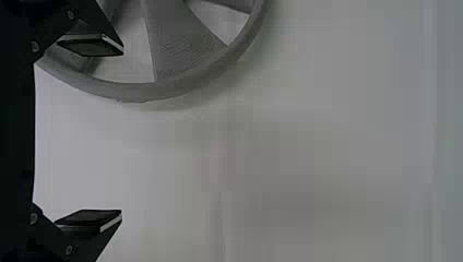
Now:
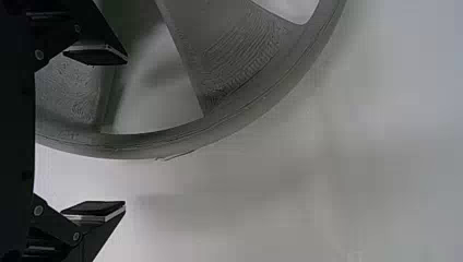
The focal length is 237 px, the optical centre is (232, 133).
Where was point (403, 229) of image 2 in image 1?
[259, 183]
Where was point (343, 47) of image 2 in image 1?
[254, 66]
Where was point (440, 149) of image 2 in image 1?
[293, 141]
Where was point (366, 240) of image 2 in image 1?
[236, 184]
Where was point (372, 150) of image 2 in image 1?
[254, 132]
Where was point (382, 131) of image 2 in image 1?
[263, 122]
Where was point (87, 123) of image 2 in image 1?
[77, 67]
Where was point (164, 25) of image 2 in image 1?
[145, 19]
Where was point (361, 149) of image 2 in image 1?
[248, 130]
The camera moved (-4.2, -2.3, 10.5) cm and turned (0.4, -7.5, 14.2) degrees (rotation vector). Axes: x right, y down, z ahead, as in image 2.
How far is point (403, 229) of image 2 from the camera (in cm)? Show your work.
Match in image 1: (259, 183)
Lens distortion: small
Corrected for the turn = (259, 183) rotated by (-0.4, 7.5, -14.2) degrees = (303, 174)
Disparity in x = 303 − 403 = -100 px
Pixels from centre = 303 − 232 = 71 px
Depth = (focal length × move right − pixels from centre × move ahead) / disparity = (237 × (-4.2) − 71 × 10.5) / (-100) = (-995.4 − 745.5) / (-100) = -1740.9 / (-100) = 17.4 cm
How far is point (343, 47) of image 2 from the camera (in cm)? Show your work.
Match in image 1: (254, 66)
Lens distortion: small
Corrected for the turn = (254, 66) rotated by (-0.4, 7.5, -14.2) degrees = (268, 59)
Disparity in x = 268 − 343 = -75 px
Pixels from centre = 268 − 232 = 36 px
Depth = (focal length × move right − pixels from centre × move ahead) / disparity = (237 × (-4.2) − 36 × 10.5) / (-75) = (-995.4 − 378) / (-75) = -1373.4 / (-75) = 18.3 cm
